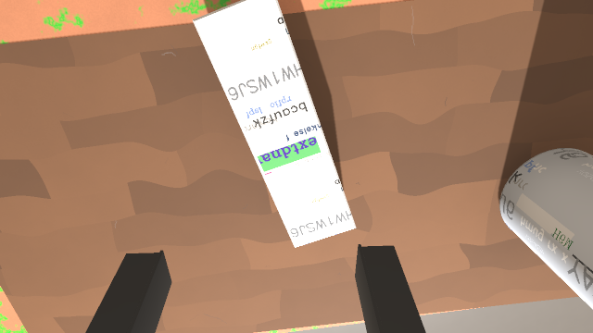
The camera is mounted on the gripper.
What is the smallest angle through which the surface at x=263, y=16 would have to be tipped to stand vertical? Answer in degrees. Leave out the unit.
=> 90
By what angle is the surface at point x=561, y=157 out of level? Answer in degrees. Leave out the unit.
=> 90
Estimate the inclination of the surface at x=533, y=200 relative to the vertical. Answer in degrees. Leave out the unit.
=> 0
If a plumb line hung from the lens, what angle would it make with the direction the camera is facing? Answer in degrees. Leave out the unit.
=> 25
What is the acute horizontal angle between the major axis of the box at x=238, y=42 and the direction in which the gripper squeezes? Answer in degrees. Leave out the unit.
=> 71
